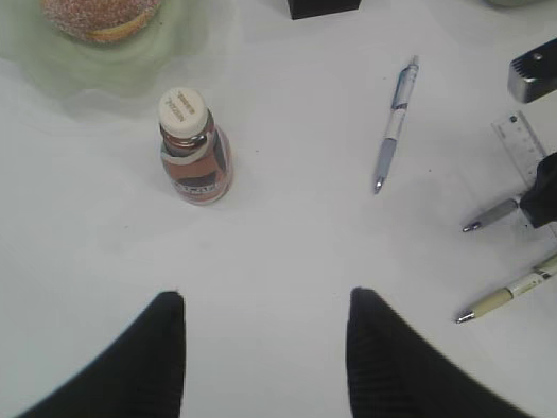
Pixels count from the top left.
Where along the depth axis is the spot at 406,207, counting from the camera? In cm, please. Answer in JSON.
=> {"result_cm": 49.8}
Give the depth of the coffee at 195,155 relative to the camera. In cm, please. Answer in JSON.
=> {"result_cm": 37.6}
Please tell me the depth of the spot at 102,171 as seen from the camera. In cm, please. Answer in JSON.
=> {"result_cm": 49.1}
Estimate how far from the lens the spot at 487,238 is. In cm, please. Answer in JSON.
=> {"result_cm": 49.5}
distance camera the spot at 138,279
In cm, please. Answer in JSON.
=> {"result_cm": 47.1}
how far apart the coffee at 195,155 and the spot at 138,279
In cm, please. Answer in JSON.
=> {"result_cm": 15.5}
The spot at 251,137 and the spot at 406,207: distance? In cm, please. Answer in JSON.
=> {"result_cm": 16.2}
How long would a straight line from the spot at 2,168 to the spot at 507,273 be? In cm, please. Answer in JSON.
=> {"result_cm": 47.9}
